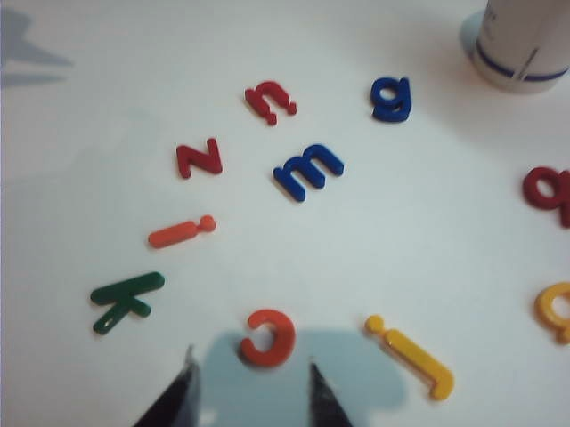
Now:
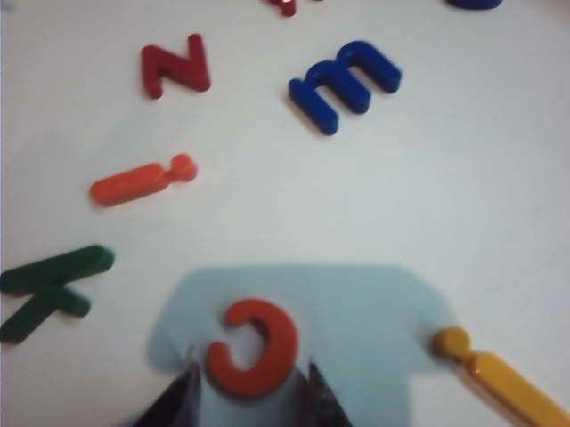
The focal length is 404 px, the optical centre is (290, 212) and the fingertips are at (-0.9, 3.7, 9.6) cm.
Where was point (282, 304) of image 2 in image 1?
[283, 311]
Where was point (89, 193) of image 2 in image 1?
[147, 240]
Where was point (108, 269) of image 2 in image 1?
[161, 287]
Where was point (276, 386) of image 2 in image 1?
[283, 360]
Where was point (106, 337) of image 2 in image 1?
[163, 329]
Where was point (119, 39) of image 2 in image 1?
[160, 140]
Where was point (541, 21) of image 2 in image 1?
[434, 130]
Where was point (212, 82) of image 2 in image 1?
[223, 168]
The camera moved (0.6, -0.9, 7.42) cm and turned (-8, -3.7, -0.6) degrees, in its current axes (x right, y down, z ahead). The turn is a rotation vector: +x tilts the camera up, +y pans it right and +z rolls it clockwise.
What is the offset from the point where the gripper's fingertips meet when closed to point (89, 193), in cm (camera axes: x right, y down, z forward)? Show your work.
Match in image 1: (147, 240)
Lens distortion: small
With the camera's turn undone = (147, 240) rotated by (8, 3.7, 0.6) degrees = (176, 182)
Disparity in x = 176 - 89 = 87 px
Pixels from centre = 176 - 290 = -114 px
Depth = (focal length * move right - pixels from centre * move ahead) / disparity = (404 * 0.6 - (-114) * 7.42) / 87 = (242.4 - (-845.88)) / 87 = 1088.28 / 87 = 12.5 cm
Right of the camera = (x - centre x) * depth / focal length = (89 - 290) * 12.5 / 404 = -6.2 cm
Down from the camera = (y - centre y) * depth / focal length = (193 - 212) * 12.5 / 404 = -0.6 cm
Offset = (right, down, depth) - fingertips = (-6.2, -0.6, 12.5) - (-0.9, 3.7, 9.6) = (-5.3, -4.3, 2.9) cm
Would the fingertips close on that exact spot? no
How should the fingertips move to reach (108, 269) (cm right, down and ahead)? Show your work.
Match in image 1: (161, 287)
Lens distortion: small
With the camera's turn undone = (161, 287) rotated by (8, 3.7, 0.6) degrees = (191, 228)
Disparity in x = 191 - 108 = 83 px
Pixels from centre = 191 - 290 = -99 px
Depth = (focal length * move right - pixels from centre * move ahead) / disparity = (404 * 0.6 - (-99) * 7.42) / 83 = (242.4 - (-734.58)) / 83 = 976.98 / 83 = 11.8 cm
Right of the camera = (x - centre x) * depth / focal length = (108 - 290) * 11.8 / 404 = -5.3 cm
Down from the camera = (y - centre y) * depth / focal length = (269 - 212) * 11.8 / 404 = 1.7 cm
Offset = (right, down, depth) - fingertips = (-5.3, 1.7, 11.8) - (-0.9, 3.7, 9.6) = (-4.4, -2.0, 2.2) cm
Would the fingertips close on that exact spot? no
